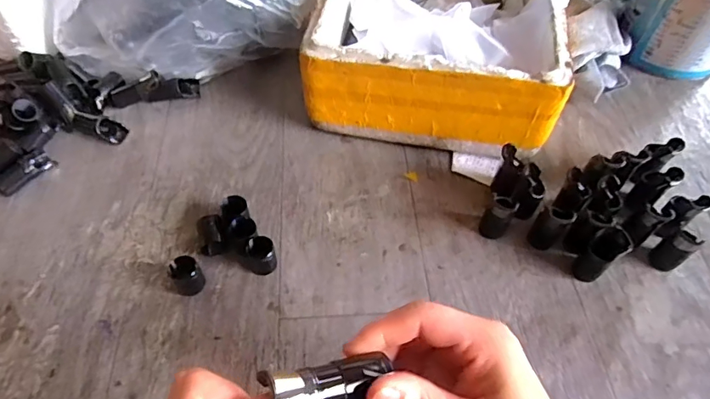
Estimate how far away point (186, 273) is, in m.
0.378
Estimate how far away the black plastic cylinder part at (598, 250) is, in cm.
39.0
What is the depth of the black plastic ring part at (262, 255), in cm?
40.0
